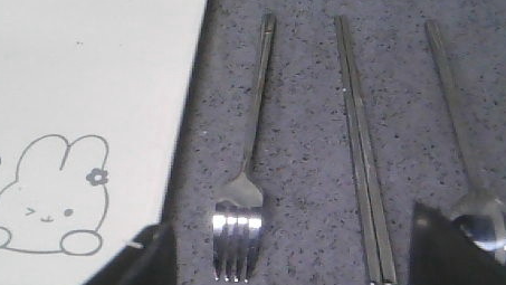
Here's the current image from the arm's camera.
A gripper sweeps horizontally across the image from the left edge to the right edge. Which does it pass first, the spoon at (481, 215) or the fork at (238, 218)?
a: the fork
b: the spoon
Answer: a
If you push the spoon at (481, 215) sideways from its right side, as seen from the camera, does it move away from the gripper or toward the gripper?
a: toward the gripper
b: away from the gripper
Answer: a
